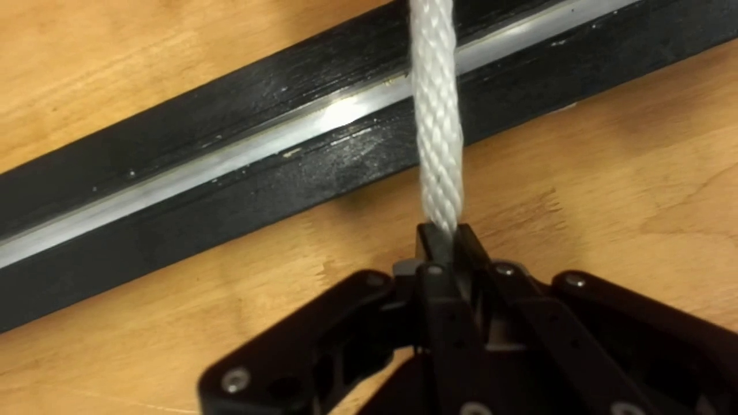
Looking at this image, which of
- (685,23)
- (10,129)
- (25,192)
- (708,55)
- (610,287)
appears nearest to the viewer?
(610,287)

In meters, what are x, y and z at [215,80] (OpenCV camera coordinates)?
(-0.068, -0.056, 0.184)

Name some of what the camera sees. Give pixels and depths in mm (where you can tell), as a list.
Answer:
- rope (437, 121)
- pale lengthwise groove (201, 170): 187 mm

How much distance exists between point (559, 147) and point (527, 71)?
0.221ft

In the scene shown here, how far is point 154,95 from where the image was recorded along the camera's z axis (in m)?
0.248

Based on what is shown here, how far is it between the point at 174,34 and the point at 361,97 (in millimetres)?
140

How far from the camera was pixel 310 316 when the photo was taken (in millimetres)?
104

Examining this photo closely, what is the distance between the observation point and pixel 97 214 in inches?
7.55

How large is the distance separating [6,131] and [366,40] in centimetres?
23.6

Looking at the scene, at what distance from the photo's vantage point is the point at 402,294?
4.87 inches

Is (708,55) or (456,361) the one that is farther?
(708,55)

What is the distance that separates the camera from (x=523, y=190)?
8.86 inches

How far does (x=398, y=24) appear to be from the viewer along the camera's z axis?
0.582 feet

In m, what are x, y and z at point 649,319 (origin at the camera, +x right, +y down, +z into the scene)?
(0.068, 0.027, 0.104)

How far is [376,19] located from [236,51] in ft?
0.338

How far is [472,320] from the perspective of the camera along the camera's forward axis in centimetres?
9.6

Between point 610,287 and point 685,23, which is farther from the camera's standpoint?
point 685,23

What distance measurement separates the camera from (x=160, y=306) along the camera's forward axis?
247mm
